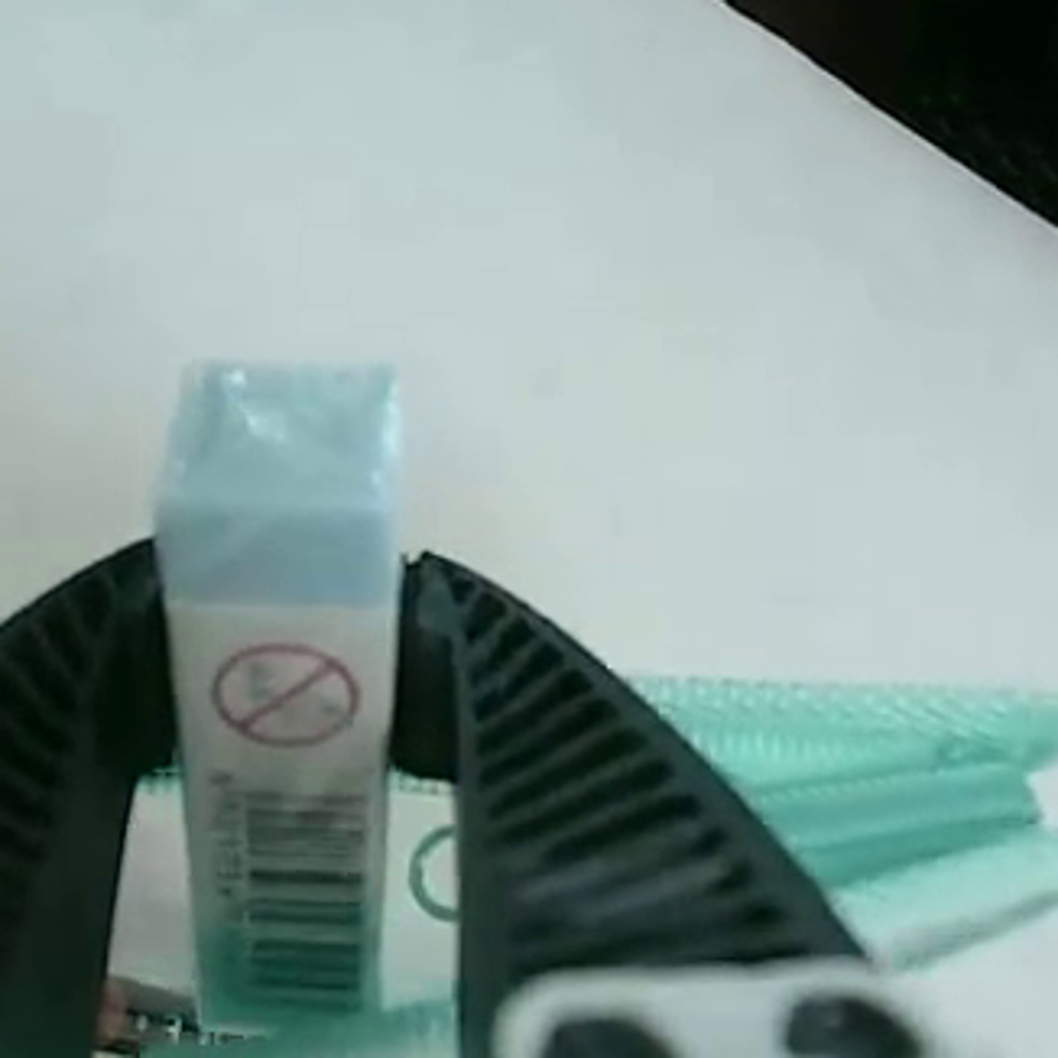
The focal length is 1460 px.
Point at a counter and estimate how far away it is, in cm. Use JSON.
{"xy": [69, 66], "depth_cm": 47.7}
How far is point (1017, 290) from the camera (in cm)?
44.9
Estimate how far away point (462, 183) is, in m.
0.459
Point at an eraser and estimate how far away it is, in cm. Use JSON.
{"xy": [280, 699], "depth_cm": 12.4}
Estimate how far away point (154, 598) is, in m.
0.122
